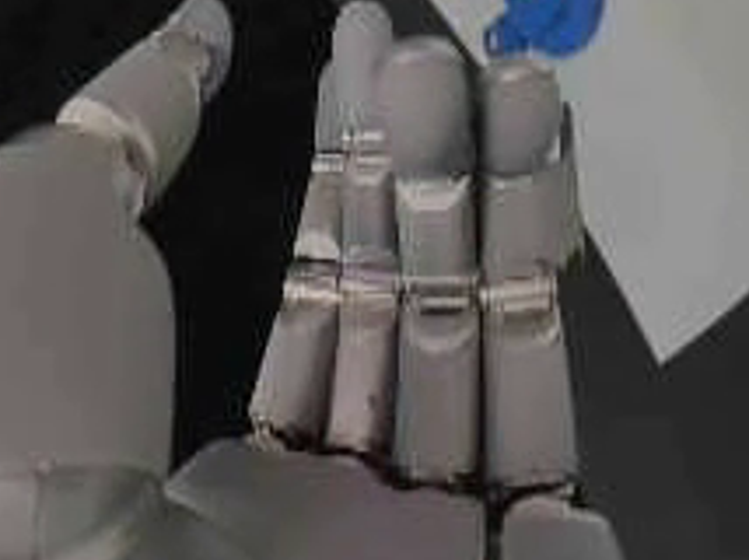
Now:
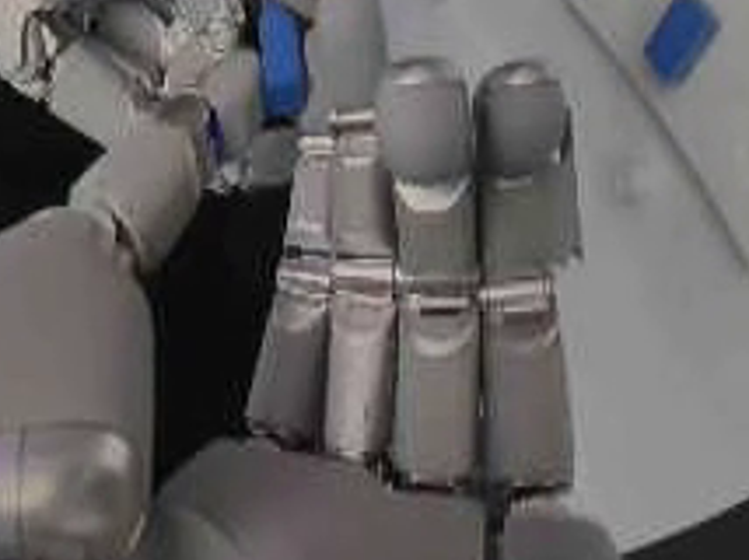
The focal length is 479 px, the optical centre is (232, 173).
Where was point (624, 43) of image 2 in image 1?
out of view
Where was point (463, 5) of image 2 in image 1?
out of view
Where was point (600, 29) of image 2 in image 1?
out of view
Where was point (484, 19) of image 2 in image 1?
out of view
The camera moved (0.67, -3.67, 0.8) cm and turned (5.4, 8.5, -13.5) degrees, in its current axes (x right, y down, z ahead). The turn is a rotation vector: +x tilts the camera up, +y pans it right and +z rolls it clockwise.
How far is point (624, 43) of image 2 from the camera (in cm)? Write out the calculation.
In image 1: out of view, so can't triangulate
Depth ≈ 13.9 cm
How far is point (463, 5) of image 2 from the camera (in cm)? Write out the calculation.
In image 1: out of view, so can't triangulate
Depth ≈ 23.5 cm
